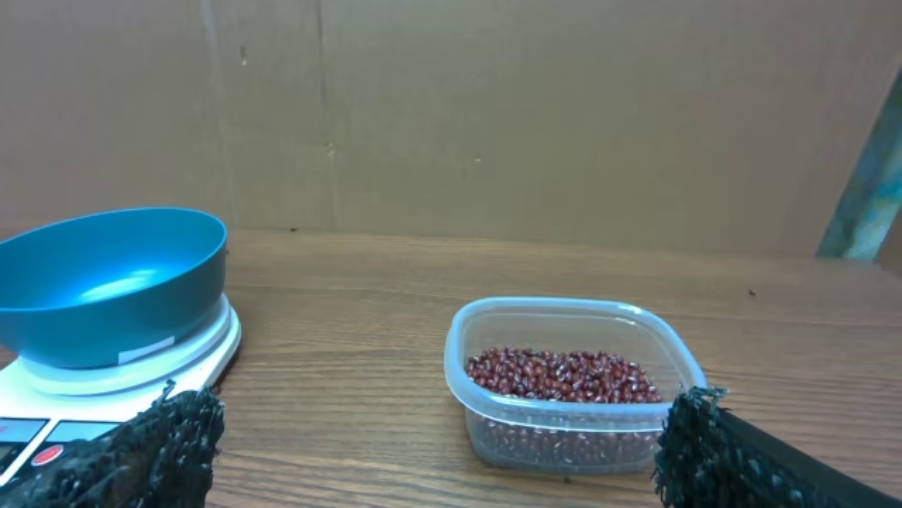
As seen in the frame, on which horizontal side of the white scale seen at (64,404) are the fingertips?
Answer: right
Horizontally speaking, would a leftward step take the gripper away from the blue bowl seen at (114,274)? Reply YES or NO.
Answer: NO
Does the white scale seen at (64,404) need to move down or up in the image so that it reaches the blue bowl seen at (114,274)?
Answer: up
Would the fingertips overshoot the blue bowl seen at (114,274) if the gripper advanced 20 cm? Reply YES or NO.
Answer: NO
